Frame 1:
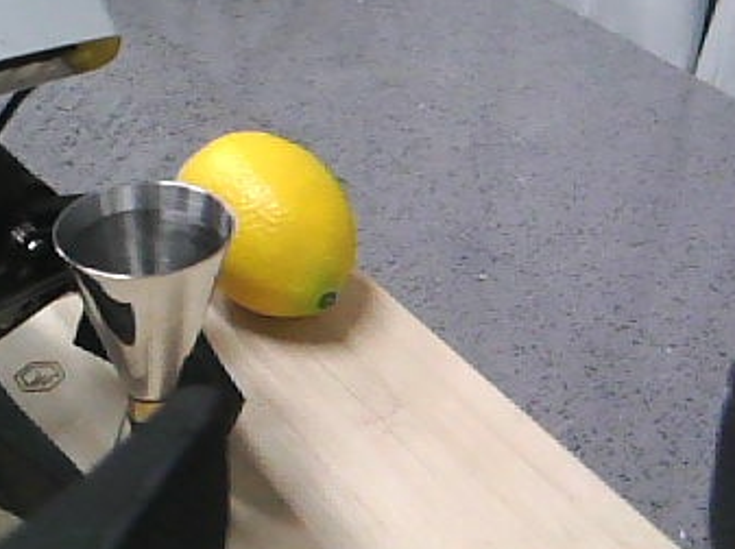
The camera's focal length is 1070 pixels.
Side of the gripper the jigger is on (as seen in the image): left
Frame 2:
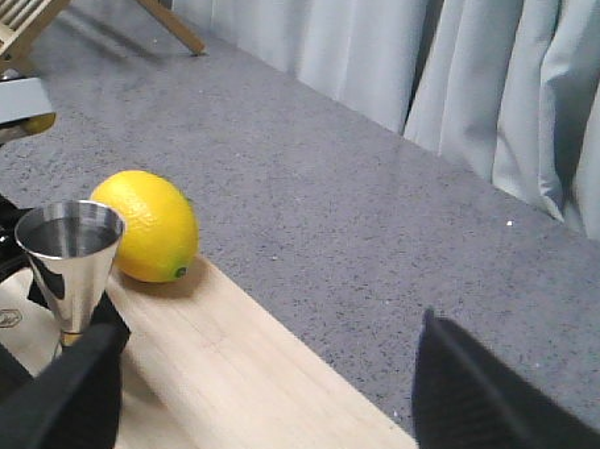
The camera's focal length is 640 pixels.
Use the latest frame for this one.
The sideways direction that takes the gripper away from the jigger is right.
